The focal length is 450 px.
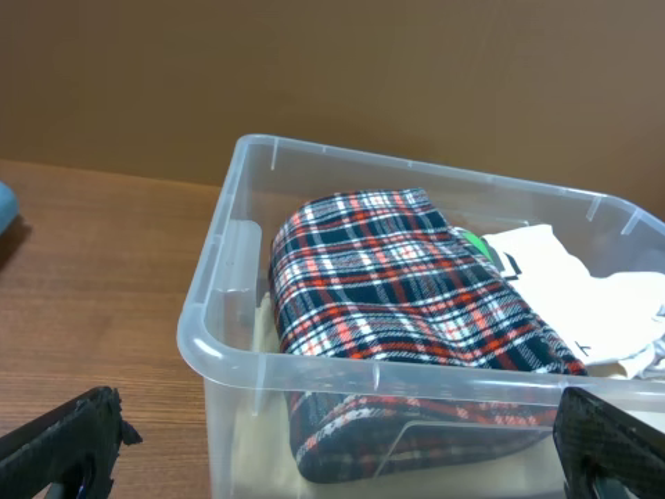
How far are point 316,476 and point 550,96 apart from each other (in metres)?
0.571

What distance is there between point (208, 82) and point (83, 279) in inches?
10.73

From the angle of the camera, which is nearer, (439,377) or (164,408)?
(439,377)

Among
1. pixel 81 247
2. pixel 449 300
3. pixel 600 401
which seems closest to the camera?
pixel 600 401

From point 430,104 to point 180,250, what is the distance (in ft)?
1.166

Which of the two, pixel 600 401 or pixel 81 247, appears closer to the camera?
pixel 600 401

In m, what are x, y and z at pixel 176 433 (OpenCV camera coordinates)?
(-0.096, 0.113, 0.277)

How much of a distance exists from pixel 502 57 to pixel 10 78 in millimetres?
575

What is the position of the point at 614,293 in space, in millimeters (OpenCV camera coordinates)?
(215, 33, 336)

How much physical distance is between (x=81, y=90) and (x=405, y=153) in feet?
1.318

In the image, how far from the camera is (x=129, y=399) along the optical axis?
0.292m

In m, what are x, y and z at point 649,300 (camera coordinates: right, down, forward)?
(0.229, 0.037, 0.317)

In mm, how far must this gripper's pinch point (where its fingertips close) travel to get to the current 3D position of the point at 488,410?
122

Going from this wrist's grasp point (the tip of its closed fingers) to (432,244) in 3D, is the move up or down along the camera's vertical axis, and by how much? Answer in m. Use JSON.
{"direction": "up", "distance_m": 0.038}

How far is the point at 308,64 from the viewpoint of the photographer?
0.533 m

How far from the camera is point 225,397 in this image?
0.180 meters

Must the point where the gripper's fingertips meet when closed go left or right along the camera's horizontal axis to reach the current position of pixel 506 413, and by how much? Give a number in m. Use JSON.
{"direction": "right", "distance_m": 0.074}

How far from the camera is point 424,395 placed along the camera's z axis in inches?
6.65

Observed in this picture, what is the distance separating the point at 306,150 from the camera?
38.7 centimetres

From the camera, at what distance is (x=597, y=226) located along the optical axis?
43.7 cm

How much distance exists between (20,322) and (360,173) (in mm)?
292

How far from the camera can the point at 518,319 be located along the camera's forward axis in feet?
0.843

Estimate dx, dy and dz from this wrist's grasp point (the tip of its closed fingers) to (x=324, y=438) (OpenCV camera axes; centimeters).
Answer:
(-0.5, 4.7, 9.7)

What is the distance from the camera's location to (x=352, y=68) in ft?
1.773

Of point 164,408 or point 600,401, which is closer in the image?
point 600,401

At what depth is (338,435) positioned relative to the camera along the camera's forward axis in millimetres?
192

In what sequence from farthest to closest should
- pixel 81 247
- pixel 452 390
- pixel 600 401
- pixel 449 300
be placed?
pixel 81 247 > pixel 449 300 > pixel 452 390 > pixel 600 401
